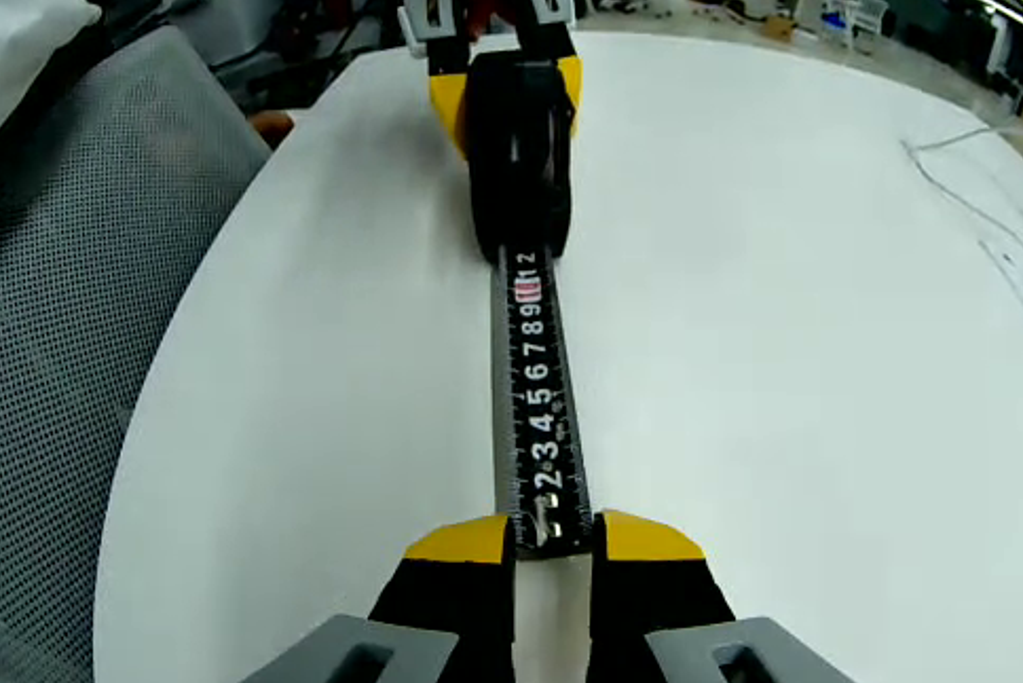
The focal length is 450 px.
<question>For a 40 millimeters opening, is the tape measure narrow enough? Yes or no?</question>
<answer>yes</answer>
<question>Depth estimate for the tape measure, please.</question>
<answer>131 millimeters</answer>
